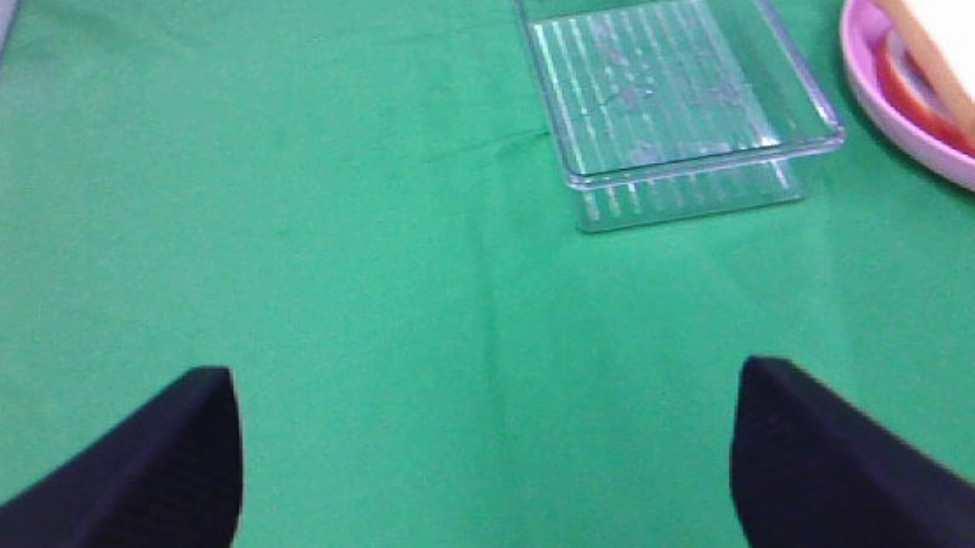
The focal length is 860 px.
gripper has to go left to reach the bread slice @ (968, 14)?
no
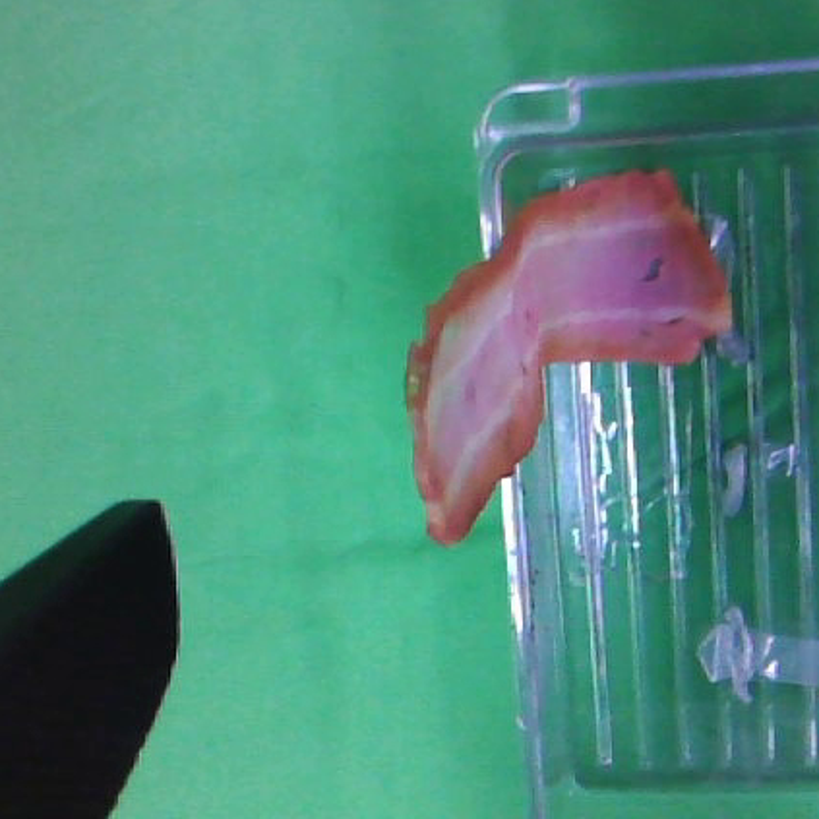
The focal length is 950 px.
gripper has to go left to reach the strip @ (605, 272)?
no
